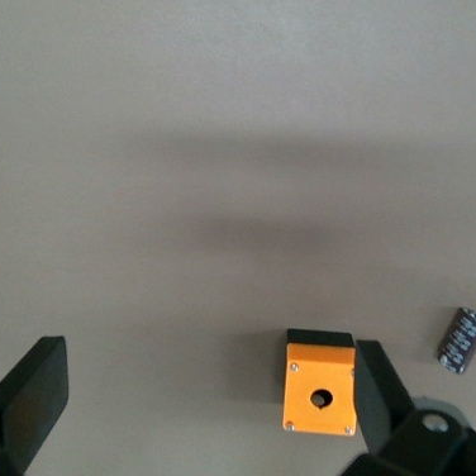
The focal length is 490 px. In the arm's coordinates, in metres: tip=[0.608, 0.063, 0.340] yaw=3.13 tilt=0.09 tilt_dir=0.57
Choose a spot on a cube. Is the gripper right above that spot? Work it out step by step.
Cube: pixel (319, 401)
Going straight down, the gripper lands at: (257, 177)
Offset right in the image: about 0.062 m
Offset up in the image: about -0.219 m
Image right, in the arm's axes = (cos(yaw), sin(yaw)) = (cos(3.13), sin(3.13)) = (-1.000, 0.012)
Image up, in the arm's axes = (-sin(yaw), cos(yaw)) = (-0.012, -1.000)
Move = offset right * image right + offset up * image up = 0.062 * (-1.000, 0.012) + (-0.219) * (-0.012, -1.000) = (-0.059, 0.220) m
Target = tip + move = (0.608, 0.063) + (-0.059, 0.220) = (0.549, 0.283) m
Length of the move = sqrt((-0.059)^2 + 0.220^2) = 0.228 m
Lined up (within 0.02 m)? 0.228 >= 0.02, so no
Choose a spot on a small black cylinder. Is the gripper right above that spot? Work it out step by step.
Small black cylinder: pixel (462, 338)
Going straight down, the gripper lands at: (257, 177)
Offset right in the image: about 0.210 m
Offset up in the image: about -0.166 m
Image right, in the arm's axes = (cos(yaw), sin(yaw)) = (cos(3.13), sin(3.13)) = (-1.000, 0.012)
Image up, in the arm's axes = (-sin(yaw), cos(yaw)) = (-0.012, -1.000)
Move = offset right * image right + offset up * image up = 0.210 * (-1.000, 0.012) + (-0.166) * (-0.012, -1.000) = (-0.208, 0.169) m
Target = tip + move = (0.608, 0.063) + (-0.208, 0.169) = (0.400, 0.232) m
Length of the move = sqrt((-0.208)^2 + 0.169^2) = 0.268 m
Lined up (within 0.02 m)? 0.268 >= 0.02, so no
